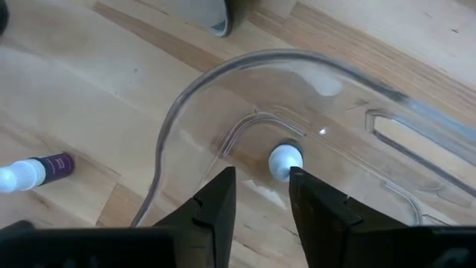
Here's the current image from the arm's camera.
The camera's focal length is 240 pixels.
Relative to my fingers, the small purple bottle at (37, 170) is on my left.
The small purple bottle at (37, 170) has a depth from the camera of 15cm.
